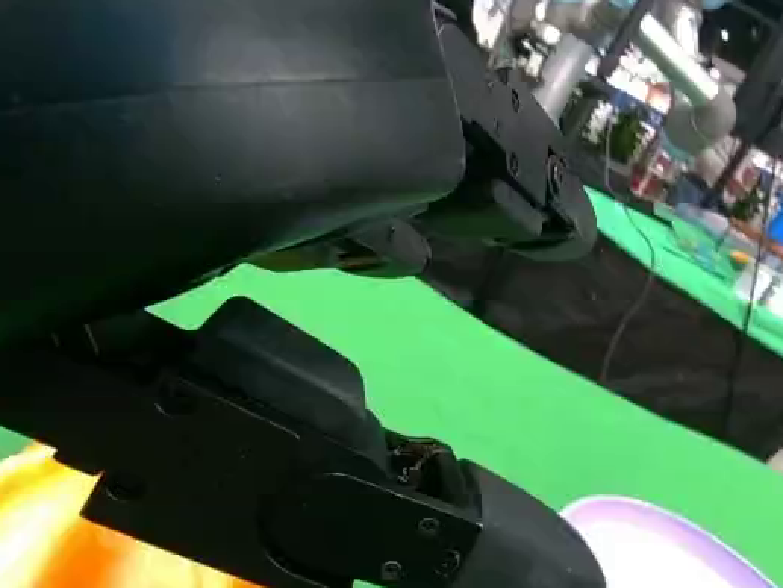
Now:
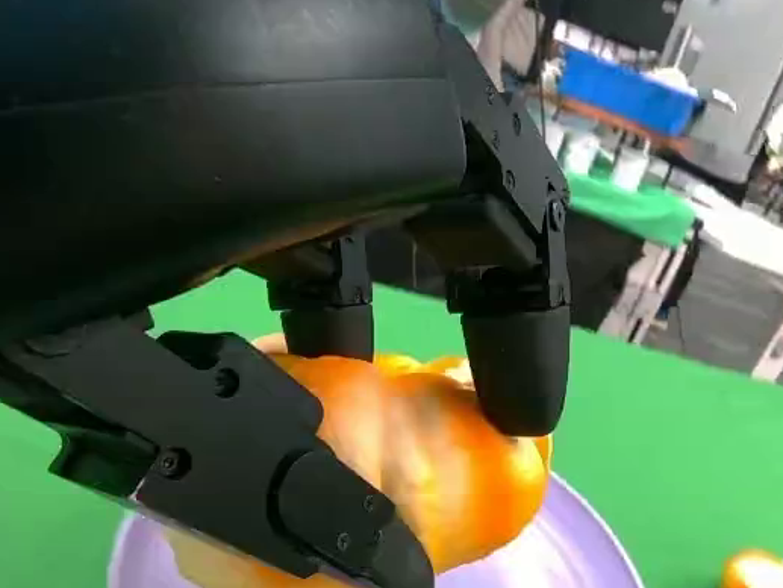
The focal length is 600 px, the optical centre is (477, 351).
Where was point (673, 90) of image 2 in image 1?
out of view
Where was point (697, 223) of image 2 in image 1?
out of view
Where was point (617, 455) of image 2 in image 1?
out of view
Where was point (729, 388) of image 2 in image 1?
out of view
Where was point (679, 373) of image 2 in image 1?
out of view
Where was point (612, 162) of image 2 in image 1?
out of view
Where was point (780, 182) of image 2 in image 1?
out of view
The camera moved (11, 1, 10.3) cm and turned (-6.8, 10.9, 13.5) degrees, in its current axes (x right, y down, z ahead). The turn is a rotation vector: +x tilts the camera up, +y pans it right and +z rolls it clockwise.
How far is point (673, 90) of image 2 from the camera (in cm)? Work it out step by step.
Same point in image 1: out of view, so can't triangulate
Depth ≈ 100.3 cm
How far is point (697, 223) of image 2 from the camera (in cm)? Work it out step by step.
Same point in image 1: out of view, so can't triangulate
Depth ≈ 102.1 cm
